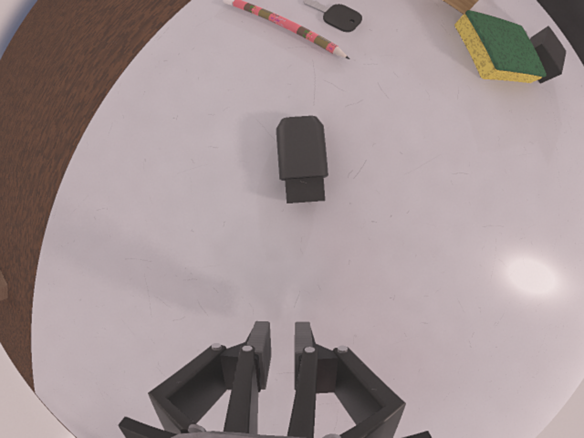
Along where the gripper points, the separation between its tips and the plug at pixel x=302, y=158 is 0.3in.
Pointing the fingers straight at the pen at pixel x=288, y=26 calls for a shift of 0.1in right and 8.4in up.
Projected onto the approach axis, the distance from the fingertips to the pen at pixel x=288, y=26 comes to 0.6in.
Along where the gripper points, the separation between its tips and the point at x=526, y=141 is 0.8in.
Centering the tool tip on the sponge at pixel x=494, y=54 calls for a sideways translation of 6.6in right.
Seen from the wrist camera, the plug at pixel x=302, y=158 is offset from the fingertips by 0.4in right.
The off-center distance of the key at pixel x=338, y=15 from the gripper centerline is 1.6in right.
